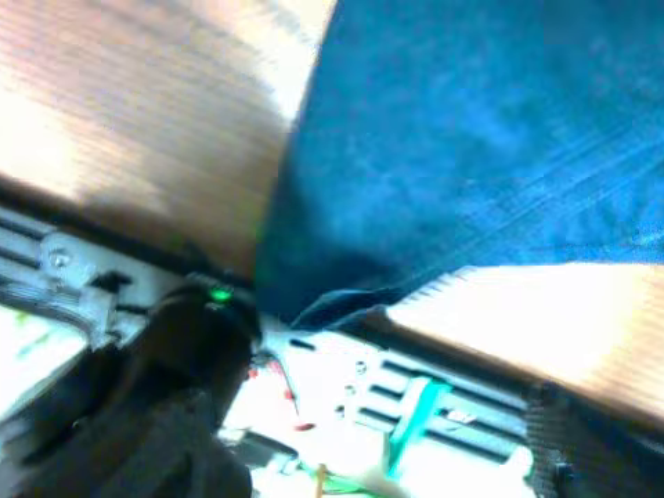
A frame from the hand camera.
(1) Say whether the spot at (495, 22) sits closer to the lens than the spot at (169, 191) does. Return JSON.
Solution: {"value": true}
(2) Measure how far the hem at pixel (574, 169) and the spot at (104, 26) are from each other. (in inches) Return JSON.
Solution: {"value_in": 10}
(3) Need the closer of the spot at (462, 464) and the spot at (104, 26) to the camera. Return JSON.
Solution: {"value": "spot at (104, 26)"}
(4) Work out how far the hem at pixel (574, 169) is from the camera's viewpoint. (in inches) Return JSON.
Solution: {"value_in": 9}
